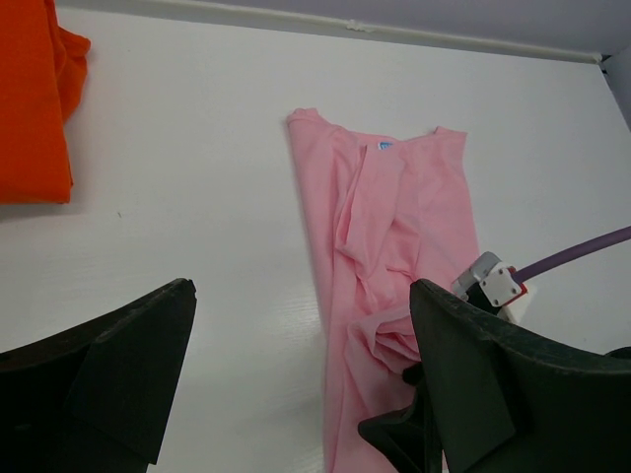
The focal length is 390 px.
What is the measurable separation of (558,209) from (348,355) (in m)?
0.393

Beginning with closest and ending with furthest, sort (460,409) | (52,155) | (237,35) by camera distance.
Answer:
(460,409)
(52,155)
(237,35)

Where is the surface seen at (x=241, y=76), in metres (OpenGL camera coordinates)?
(-0.091, 0.196, -0.454)

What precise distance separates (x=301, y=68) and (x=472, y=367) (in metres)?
0.471

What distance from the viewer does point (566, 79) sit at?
662 millimetres

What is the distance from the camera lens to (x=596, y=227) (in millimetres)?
568

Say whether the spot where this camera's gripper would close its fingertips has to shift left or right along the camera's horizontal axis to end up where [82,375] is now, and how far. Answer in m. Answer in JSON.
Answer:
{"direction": "left", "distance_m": 0.043}

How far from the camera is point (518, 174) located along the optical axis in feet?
1.800

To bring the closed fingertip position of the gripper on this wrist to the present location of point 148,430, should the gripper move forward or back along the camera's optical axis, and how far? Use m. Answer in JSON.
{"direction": "back", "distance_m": 0.041}

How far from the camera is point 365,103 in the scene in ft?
1.641

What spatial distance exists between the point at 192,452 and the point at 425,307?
285 mm

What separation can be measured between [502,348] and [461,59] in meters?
0.622

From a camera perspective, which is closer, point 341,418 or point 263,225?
point 341,418

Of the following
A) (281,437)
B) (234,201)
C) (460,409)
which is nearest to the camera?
(460,409)

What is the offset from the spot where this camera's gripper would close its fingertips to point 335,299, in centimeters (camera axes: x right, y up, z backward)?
(2.4, -4.3, -25.1)

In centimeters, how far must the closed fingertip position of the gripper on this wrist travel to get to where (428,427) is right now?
17.1

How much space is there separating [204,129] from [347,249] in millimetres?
203

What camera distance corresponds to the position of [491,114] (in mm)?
571

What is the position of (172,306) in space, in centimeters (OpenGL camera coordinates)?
(-4.8, -2.1, -12.6)

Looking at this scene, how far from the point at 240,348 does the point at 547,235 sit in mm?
441

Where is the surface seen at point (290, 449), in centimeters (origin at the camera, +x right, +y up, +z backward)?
(-2.5, -18.8, -34.6)

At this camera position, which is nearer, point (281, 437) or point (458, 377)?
point (458, 377)

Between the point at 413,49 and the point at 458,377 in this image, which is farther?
the point at 413,49

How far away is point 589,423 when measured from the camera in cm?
5.5

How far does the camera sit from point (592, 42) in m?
0.700

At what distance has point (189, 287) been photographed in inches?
5.67

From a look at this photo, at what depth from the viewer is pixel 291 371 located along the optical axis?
36.8 centimetres
